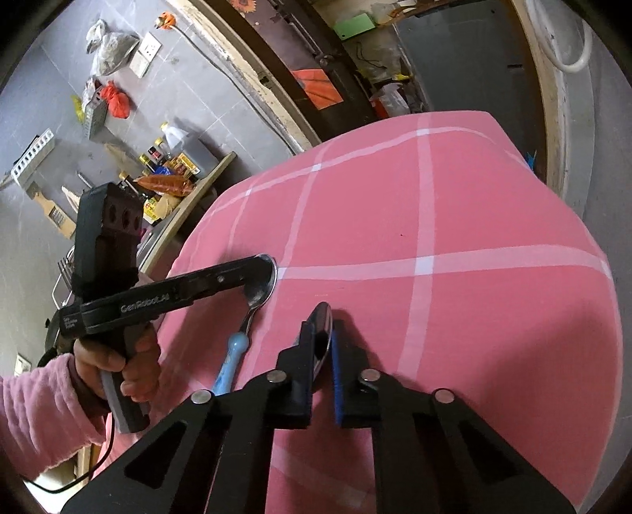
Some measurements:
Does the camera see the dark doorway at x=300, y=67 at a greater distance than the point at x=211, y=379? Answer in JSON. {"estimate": true}
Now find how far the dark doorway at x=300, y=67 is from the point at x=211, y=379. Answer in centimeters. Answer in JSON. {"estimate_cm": 147.1}
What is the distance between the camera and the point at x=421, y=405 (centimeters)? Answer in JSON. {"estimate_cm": 6.3}
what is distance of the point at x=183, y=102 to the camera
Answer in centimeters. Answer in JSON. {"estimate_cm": 55.1}
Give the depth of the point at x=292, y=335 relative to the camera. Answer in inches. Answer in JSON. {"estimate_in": 5.4}
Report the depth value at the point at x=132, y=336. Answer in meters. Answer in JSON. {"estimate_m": 0.137}
